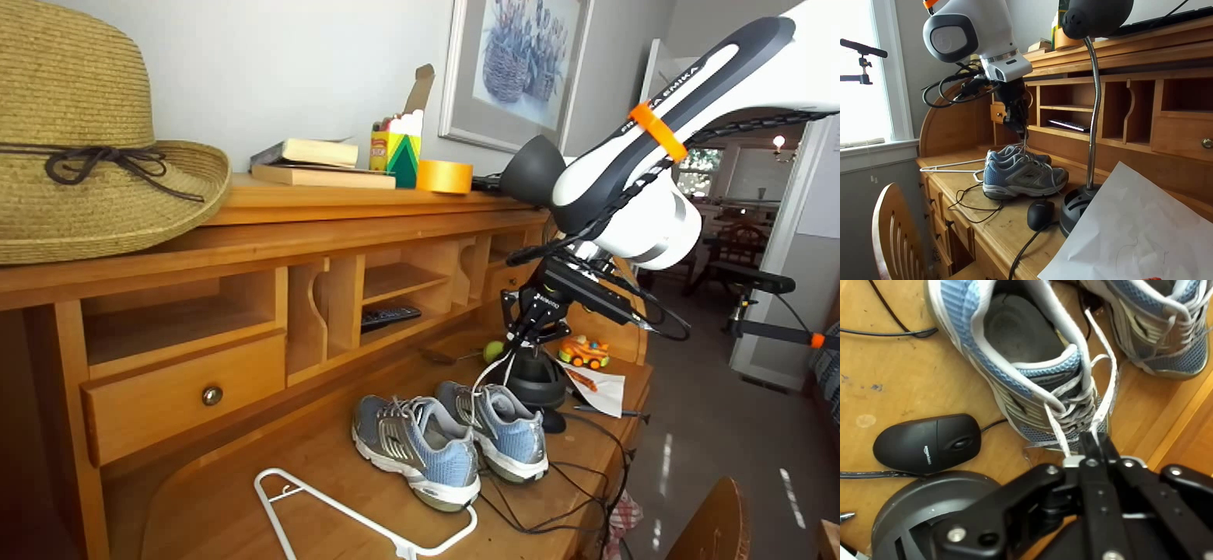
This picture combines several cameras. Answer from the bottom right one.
the black mouse seen at (928, 443) - width (m)	0.059
the black mouse seen at (928, 443) depth (from camera) (m)	0.284
